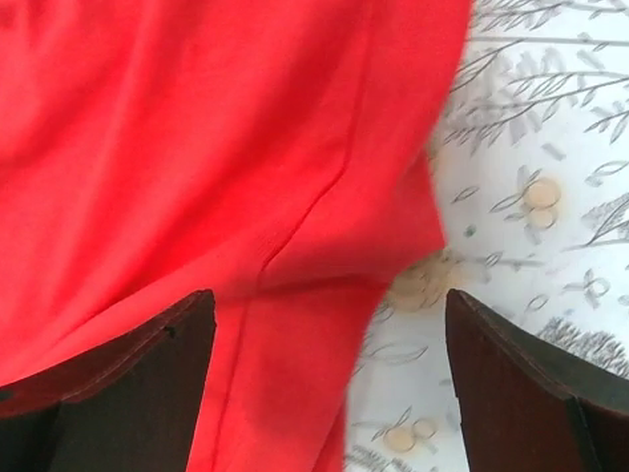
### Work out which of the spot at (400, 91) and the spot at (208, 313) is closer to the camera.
spot at (208, 313)

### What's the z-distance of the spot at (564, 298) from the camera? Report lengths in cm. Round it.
17

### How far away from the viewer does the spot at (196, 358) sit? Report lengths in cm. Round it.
13

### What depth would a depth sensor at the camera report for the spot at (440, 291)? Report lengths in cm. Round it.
18

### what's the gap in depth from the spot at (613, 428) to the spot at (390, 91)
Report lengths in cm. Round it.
11

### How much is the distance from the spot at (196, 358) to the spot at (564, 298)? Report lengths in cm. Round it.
12

